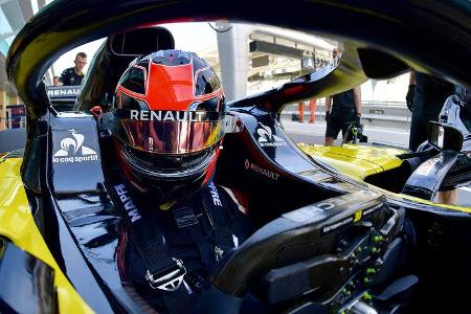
[request] Estimate depth: the sponsor decal @ column 169, row 115. (Unit: feet)
[reply] 4.8 ft
[request] How much distance separates the camera from the racing helmet @ column 169, row 122? (Unit: feet)
[reply] 4.8 ft
[request] Which one is farther, camera-wise: the spot at pixel column 128, row 144 or the spot at pixel column 372, row 263?
[reply] the spot at pixel column 128, row 144
